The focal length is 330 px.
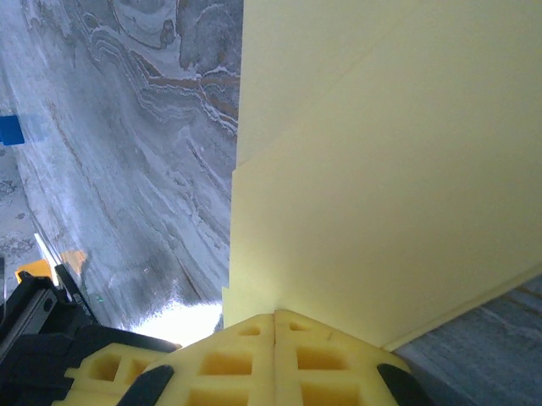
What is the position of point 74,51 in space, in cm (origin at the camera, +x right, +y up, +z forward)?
(-9.9, 7.6, 16.4)

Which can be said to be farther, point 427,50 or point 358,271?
point 358,271

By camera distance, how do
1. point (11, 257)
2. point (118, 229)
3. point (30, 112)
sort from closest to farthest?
point (118, 229) < point (30, 112) < point (11, 257)

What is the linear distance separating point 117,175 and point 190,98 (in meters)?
0.090

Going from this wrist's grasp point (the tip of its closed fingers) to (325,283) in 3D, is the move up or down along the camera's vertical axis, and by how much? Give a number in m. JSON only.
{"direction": "up", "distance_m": 0.017}

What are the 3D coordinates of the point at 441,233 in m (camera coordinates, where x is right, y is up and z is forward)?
(0.028, -0.005, 0.054)

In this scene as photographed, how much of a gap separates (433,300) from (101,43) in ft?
0.501

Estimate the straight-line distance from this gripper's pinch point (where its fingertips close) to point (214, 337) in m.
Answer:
0.023

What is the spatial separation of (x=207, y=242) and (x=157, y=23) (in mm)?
71

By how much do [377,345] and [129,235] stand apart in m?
0.150

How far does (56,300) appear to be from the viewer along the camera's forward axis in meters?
0.159

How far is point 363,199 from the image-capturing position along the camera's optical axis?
63mm

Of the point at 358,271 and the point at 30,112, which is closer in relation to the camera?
the point at 358,271

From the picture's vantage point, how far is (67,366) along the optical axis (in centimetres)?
12.2

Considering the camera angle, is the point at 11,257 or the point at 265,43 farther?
the point at 11,257

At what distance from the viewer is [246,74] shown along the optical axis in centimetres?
7.8

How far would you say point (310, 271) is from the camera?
0.261ft

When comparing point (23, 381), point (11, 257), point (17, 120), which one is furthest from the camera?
point (11, 257)

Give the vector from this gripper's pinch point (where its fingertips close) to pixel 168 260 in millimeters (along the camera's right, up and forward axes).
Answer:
(-48, 10, 55)

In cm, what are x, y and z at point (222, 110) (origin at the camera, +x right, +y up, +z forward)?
(-1.3, 2.5, 8.8)

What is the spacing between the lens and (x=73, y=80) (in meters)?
0.178

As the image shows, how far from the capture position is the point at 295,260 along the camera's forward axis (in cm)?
8.2

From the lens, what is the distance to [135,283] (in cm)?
19.7

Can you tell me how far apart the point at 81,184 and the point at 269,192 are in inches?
7.81

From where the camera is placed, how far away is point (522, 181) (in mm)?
44

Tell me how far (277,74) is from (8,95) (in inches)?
17.16

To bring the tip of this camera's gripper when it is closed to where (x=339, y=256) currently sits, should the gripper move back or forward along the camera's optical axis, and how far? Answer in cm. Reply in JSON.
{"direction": "back", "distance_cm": 2.2}
